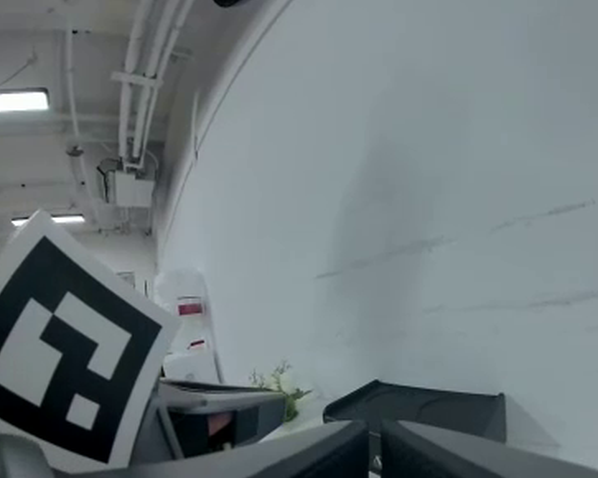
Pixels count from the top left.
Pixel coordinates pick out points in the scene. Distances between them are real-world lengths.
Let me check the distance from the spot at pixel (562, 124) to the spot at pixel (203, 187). Approximately 1.546 metres.
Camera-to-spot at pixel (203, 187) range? It's about 1.485 metres away.
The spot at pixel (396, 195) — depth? The depth is 0.388 metres.
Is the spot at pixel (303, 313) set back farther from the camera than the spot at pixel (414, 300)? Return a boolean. True
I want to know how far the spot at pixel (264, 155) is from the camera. The camera is 0.821 metres from the spot at pixel (264, 155).
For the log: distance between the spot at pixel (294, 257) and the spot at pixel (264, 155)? Close to 0.372 metres.
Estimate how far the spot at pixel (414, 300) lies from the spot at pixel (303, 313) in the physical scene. That's roughly 0.312 metres.
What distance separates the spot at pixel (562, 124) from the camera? It's about 0.188 metres away.
